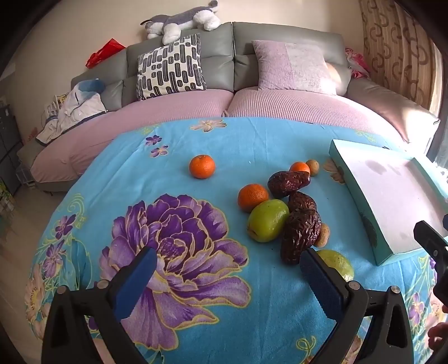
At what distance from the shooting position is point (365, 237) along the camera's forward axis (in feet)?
0.526

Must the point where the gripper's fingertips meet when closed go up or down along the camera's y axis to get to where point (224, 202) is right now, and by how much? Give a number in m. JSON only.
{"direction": "up", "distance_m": 0.029}

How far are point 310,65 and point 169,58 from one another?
726 mm

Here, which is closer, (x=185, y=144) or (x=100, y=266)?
(x=100, y=266)

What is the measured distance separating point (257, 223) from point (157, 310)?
0.130 m

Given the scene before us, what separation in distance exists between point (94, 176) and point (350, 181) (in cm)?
46.8

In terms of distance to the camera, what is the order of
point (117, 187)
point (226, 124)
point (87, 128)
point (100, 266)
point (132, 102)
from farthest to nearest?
point (132, 102)
point (87, 128)
point (226, 124)
point (117, 187)
point (100, 266)

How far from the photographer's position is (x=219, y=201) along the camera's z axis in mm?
221

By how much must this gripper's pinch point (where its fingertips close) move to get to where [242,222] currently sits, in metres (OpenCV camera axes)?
(0.018, -0.006, 0.065)

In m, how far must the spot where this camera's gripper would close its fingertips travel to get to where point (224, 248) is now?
0.049

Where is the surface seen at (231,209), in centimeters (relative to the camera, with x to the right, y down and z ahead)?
(0.6, 1.5, 21.0)

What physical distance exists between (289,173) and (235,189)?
75mm

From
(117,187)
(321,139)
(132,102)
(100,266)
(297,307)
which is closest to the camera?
(297,307)

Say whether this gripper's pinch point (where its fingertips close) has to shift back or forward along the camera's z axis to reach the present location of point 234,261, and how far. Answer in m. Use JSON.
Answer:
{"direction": "forward", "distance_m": 0.032}

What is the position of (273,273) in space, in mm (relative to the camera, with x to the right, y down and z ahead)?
(45, 73, 151)

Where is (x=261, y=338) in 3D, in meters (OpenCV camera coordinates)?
(0.029, 0.119, 0.107)

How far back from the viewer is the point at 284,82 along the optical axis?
637 mm

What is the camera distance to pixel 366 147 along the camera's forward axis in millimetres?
255

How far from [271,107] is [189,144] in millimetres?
326

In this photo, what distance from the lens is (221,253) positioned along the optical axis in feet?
0.561

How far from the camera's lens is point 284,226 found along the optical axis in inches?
6.45

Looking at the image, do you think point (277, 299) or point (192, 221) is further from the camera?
point (192, 221)

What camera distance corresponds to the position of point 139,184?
254 millimetres

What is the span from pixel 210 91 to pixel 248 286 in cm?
86.4

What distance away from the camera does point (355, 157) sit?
27.0cm

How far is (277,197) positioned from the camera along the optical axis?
21.5 centimetres

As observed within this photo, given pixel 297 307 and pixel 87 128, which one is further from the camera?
pixel 87 128
